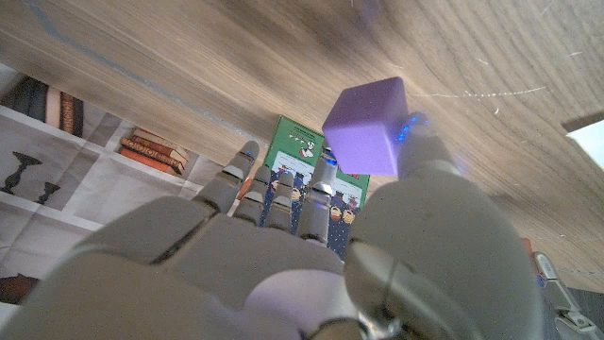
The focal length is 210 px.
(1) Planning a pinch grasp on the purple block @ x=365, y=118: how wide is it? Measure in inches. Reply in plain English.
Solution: From the image, the width of the purple block @ x=365, y=118 is estimated at 1.7 inches.
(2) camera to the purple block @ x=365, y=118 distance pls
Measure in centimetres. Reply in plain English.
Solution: The distance from the camera to the purple block @ x=365, y=118 is 11.3 centimetres.
